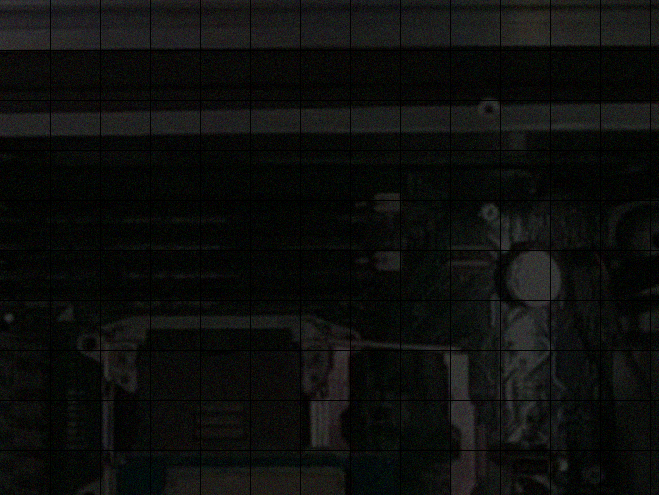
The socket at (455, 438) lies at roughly 0.358 m from the camera.
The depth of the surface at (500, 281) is 0.359 m.
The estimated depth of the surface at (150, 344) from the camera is 0.344 m.
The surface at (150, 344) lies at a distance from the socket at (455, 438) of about 0.115 m.
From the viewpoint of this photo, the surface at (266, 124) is 0.203 m away.
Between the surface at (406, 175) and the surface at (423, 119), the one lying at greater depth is the surface at (406, 175).
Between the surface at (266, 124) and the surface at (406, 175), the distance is 0.161 m.
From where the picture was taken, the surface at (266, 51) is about 0.203 m away.
